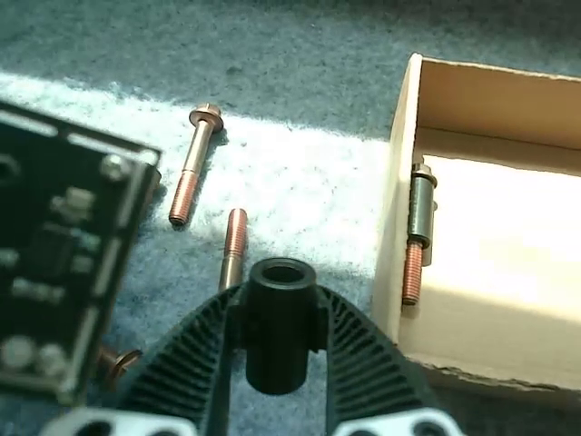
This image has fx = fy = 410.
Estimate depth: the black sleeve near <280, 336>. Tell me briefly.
Depth: 4.4 inches.
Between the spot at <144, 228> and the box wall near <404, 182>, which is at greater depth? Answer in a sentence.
The spot at <144, 228> is further.
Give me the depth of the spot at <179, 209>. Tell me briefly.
Around 8.3 inches.
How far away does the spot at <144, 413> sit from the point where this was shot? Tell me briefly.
Around 3.0 inches.
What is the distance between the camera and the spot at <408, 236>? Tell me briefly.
Roughly 7.7 inches from the viewpoint.
